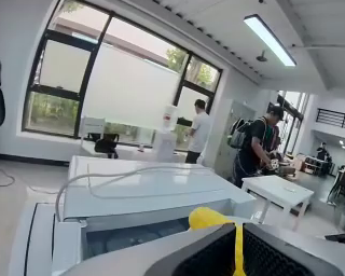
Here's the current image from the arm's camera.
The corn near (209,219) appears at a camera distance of 0.21 m.
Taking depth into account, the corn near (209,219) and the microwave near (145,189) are 0.20 m apart.
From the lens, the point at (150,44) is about 3.12 m away.
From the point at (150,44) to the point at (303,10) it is 2.68 m.
